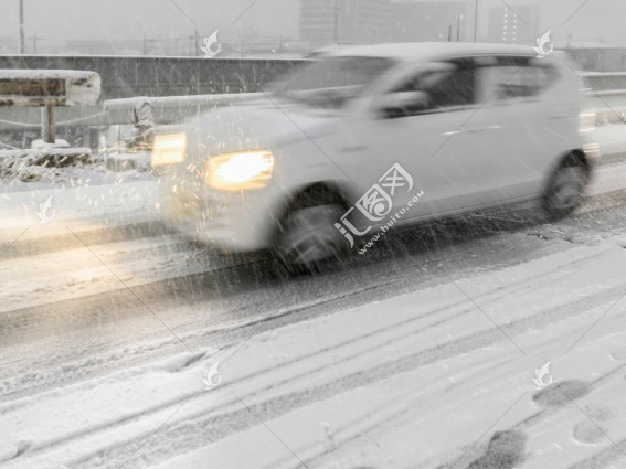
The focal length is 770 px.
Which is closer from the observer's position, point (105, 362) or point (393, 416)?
point (393, 416)

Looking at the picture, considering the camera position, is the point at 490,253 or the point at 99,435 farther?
the point at 490,253

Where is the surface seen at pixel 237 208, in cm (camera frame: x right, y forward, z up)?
(-54, 570, 19)

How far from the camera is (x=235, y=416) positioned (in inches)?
145

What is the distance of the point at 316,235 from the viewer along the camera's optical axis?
587cm

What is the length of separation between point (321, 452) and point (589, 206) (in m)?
5.97

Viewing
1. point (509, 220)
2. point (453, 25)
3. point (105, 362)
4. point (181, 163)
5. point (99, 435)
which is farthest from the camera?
point (453, 25)

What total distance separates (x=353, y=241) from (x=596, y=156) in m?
3.26

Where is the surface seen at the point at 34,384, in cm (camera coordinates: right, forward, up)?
(-140, 408, -76)

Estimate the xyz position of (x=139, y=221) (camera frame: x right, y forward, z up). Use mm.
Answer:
(-1660, 7618, 131)

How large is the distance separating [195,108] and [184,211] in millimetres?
5937

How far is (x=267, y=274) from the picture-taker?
597cm

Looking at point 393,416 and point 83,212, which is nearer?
point 393,416

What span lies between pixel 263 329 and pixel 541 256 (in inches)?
107

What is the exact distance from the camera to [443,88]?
6.38 metres

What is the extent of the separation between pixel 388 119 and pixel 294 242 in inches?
48.5

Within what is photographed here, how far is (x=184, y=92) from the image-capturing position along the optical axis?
1654 centimetres

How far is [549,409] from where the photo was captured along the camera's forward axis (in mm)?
3635

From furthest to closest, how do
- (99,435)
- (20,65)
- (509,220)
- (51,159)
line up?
(20,65) > (51,159) > (509,220) > (99,435)

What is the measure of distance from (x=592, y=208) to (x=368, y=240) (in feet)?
10.4

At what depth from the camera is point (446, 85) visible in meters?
6.40

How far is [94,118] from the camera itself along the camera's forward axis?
15.1 meters

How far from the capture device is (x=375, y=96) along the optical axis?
19.9 feet
